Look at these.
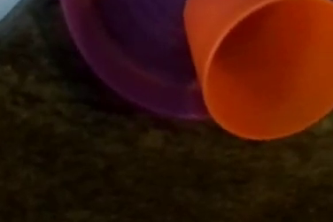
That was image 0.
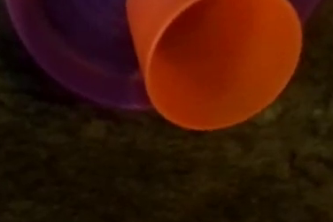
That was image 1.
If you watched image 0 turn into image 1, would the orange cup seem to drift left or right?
Left
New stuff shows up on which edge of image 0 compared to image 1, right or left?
Left
